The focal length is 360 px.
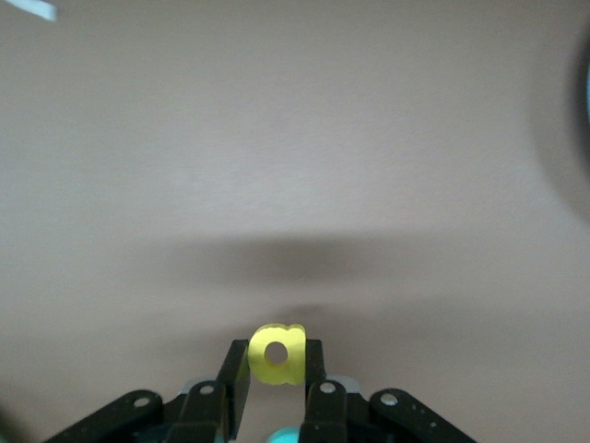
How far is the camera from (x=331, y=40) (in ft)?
0.754

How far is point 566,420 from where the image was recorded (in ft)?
0.790

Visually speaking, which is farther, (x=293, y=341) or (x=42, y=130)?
(x=42, y=130)

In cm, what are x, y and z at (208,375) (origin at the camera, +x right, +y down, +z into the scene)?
(-5.8, 9.7, 23.2)

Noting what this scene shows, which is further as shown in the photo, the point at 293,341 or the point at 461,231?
the point at 461,231

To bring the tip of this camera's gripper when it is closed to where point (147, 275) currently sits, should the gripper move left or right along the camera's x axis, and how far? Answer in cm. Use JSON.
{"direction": "left", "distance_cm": 8.6}

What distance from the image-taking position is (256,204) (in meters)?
0.231

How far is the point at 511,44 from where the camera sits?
0.768 feet

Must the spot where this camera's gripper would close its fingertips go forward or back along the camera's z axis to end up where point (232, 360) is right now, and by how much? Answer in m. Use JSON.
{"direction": "back", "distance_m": 0.024}

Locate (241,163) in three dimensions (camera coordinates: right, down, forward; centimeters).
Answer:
(-3.6, -4.0, 23.0)

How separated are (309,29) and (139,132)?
127mm

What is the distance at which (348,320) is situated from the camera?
234 millimetres

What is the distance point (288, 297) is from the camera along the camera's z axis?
9.16 inches

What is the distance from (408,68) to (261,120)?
4.02 inches

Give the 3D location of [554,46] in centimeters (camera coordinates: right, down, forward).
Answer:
(17.0, -11.8, 23.5)

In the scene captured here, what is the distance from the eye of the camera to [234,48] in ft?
0.747

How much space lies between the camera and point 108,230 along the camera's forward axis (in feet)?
0.747

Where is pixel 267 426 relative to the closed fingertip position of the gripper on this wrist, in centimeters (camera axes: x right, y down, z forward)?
(-0.9, 7.0, 7.0)

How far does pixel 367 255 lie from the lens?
234mm

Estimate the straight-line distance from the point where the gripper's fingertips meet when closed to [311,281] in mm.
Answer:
76

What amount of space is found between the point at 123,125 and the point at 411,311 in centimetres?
22.3

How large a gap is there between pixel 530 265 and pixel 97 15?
12.83 inches

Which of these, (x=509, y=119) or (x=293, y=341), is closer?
(x=293, y=341)

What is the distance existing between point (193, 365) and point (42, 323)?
0.327 ft

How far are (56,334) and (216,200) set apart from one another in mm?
134
